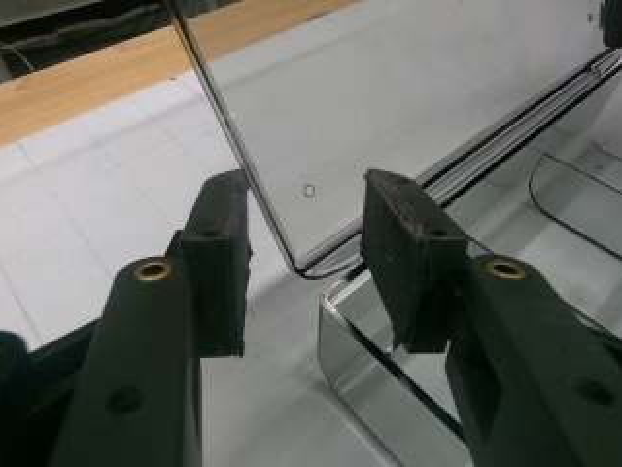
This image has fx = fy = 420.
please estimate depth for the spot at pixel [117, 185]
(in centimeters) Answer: 18cm
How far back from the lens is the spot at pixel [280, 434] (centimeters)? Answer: 12cm
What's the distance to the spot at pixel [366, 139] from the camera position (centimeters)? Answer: 11cm
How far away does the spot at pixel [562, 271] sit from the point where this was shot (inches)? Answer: 6in
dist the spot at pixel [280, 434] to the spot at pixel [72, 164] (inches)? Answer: 6in
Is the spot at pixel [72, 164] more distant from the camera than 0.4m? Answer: no
